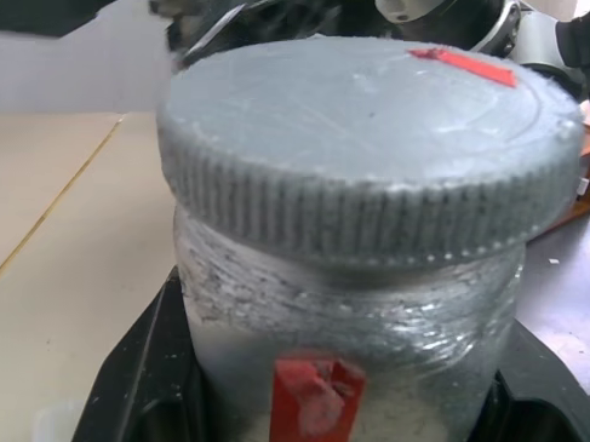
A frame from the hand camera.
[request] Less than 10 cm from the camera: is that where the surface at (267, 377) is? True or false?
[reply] True.
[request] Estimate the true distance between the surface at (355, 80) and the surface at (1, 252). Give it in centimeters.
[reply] 42.2 cm.
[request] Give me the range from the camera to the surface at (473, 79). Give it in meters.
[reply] 0.064 m.
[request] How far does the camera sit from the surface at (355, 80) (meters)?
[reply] 0.062 m.
